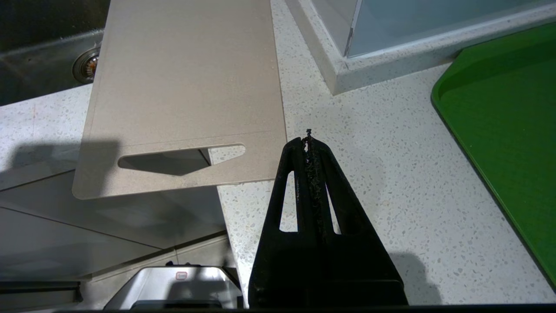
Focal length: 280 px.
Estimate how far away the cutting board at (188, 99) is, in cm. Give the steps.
Actual size ~ 25.8 cm
Edge pixels: (90, 99), (281, 99)
Apparent size = 281 - 90 = 191 px
Distance from the camera = focal length * actual size / apparent size = 280 * 25.8 / 191 = 37.8 cm
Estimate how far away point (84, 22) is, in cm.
66.4
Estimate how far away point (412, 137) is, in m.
0.35
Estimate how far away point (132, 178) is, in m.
0.33
